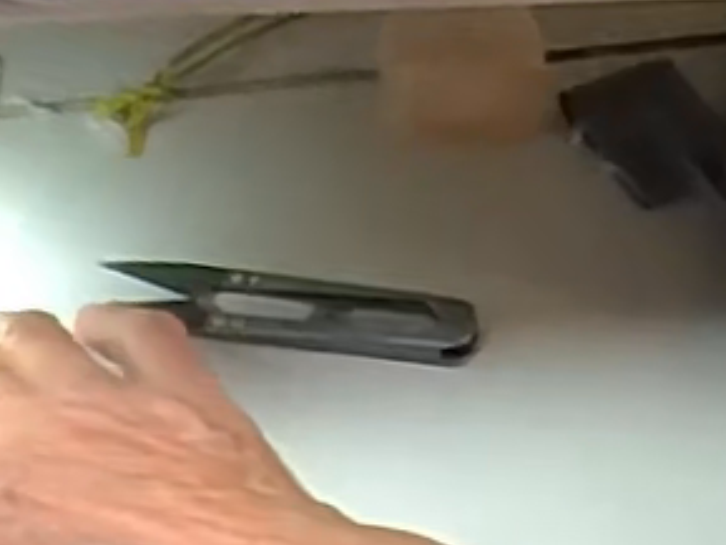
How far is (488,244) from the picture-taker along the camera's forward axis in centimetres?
39.6

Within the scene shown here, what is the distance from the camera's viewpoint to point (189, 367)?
1.122 ft

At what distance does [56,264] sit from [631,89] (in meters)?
0.168

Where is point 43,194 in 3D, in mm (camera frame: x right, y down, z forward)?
(-91, -22, 412)

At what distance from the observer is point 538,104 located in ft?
1.369

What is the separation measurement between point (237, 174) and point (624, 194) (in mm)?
107

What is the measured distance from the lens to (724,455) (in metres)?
0.359

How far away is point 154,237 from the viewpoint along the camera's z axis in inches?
15.84

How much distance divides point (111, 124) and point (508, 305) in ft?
0.421

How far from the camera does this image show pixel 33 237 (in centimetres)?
40.0

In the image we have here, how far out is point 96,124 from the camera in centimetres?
42.5

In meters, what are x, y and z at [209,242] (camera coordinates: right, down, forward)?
(-0.042, -0.008, 0.401)

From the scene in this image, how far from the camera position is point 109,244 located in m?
0.400

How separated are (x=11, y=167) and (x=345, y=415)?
0.129m

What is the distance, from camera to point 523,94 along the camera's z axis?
0.415m

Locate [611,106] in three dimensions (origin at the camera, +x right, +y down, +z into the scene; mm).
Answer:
(70, -47, 420)
